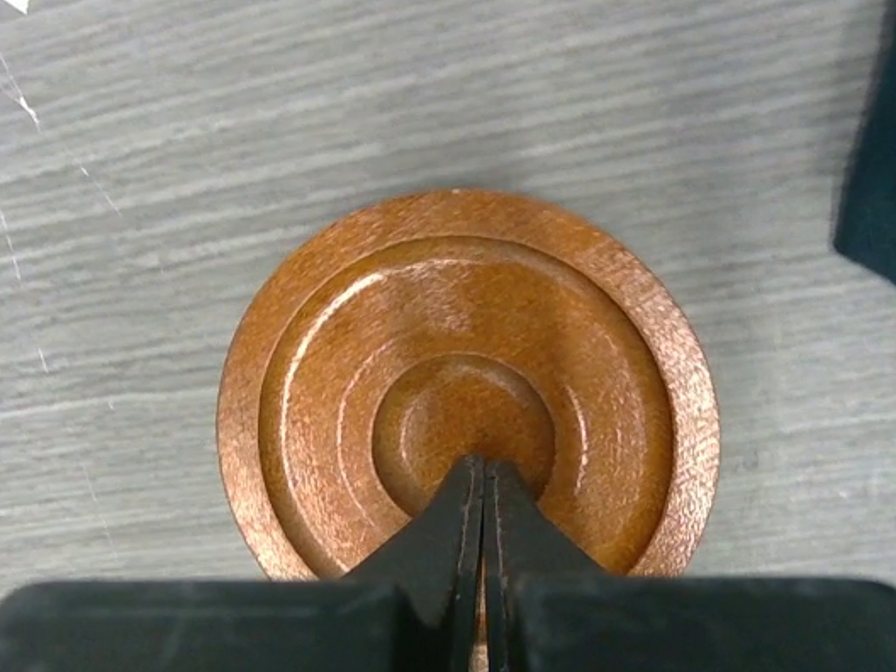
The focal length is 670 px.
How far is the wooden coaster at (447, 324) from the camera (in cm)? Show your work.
Real size ≈ 10.6 cm
Edge pixels: (220, 386), (709, 379)
Apparent size = √((709 − 220)² + (386 − 379)²) = 489 px
Distance = focal length × real size ÷ apparent size = 670 × 10.6 ÷ 489 = 14.5 cm
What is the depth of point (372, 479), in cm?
15.4
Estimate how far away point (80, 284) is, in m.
0.159
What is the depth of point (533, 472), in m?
0.151
